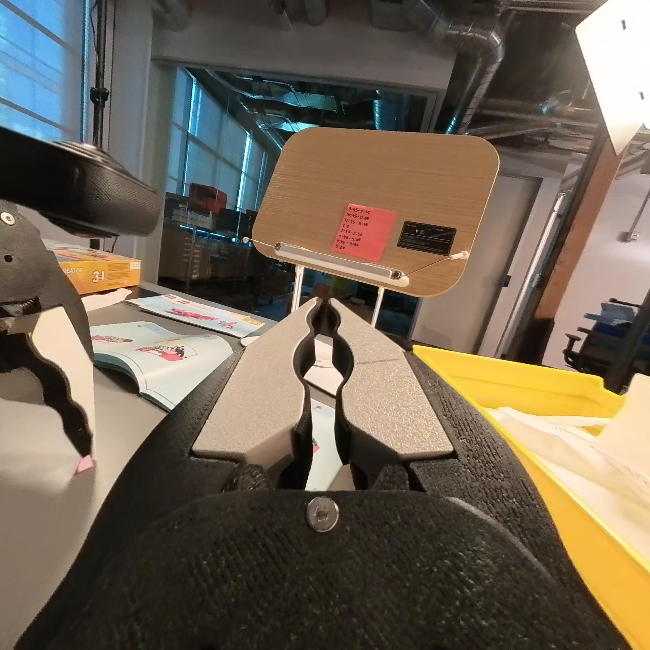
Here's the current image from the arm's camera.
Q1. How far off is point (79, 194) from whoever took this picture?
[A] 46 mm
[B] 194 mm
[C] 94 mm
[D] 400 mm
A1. [C] 94 mm

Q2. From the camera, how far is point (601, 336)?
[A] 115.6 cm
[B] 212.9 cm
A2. [B] 212.9 cm

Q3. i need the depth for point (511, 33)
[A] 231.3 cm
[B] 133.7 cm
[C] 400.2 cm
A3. [A] 231.3 cm

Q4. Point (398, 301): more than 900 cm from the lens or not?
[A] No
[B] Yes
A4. [A] No

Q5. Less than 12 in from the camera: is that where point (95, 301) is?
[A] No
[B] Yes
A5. [A] No

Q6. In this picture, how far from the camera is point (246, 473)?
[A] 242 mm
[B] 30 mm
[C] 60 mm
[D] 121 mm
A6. [C] 60 mm

